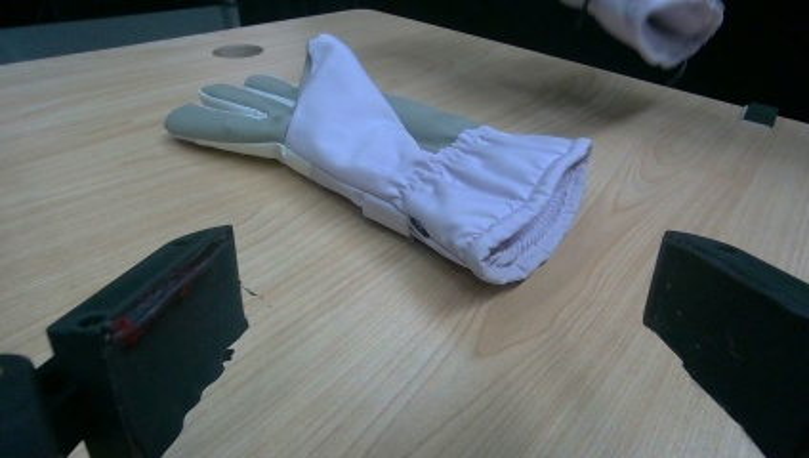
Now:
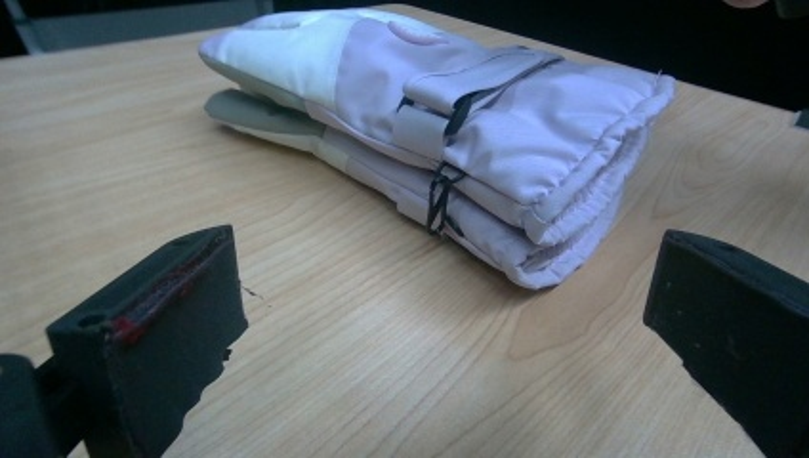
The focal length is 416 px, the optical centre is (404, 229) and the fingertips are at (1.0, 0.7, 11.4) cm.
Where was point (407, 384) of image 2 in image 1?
[376, 387]
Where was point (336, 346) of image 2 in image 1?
[315, 345]
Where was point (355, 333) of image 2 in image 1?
[332, 332]
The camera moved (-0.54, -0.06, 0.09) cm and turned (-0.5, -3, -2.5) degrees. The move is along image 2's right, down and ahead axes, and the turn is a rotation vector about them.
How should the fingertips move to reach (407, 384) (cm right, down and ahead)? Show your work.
Match in image 1: (376, 387)
Lens distortion: small
With the camera's turn undone = (376, 387) rotated by (0.5, 3, 2.5) degrees = (391, 382)
Parallax in x = 391 − 407 = -16 px
Pixels from centre = 391 − 404 = -13 px
Depth = (focal length × move right − pixels from centre × move ahead) ÷ parallax = (416 × (-0.54) − (-13) × 0.09) ÷ (-16) = (-224.64 − (-1.17)) ÷ (-16) = -223.47 ÷ (-16) = 14.0 cm
Right of the camera = (x − centre x) × depth ÷ focal length = (407 − 404) × 14.0 ÷ 416 = 0.1 cm
Down from the camera = (y − centre y) × depth ÷ focal length = (384 − 229) × 14.0 ÷ 416 = 5.2 cm
Offset = (right, down, depth) − fingertips = (0.1, 5.2, 14.0) − (1.0, 0.7, 11.4) = (-0.9, 4.5, 2.6) cm
Would closing now pinch that exact spot? no
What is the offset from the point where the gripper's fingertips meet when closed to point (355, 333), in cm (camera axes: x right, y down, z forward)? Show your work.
Match in image 1: (332, 332)
Lens distortion: small
With the camera's turn undone = (332, 332) rotated by (0.5, 3, 2.5) degrees = (350, 325)
Parallax in y = 325 − 333 = -8 px, too small to triangulate
Estimated depth ≈ 15.2 cm
Right of the camera = (x − centre x) × depth ÷ focal length = (355 − 404) × 15.2 ÷ 416 = -1.8 cm
Down from the camera = (y − centre y) × depth ÷ focal length = (333 − 229) × 15.2 ÷ 416 = 3.8 cm
Offset = (right, down, depth) − fingertips = (-1.8, 3.8, 15.2) − (1.0, 0.7, 11.4) = (-2.8, 3.1, 3.8) cm
Would closing now pinch that exact spot? no
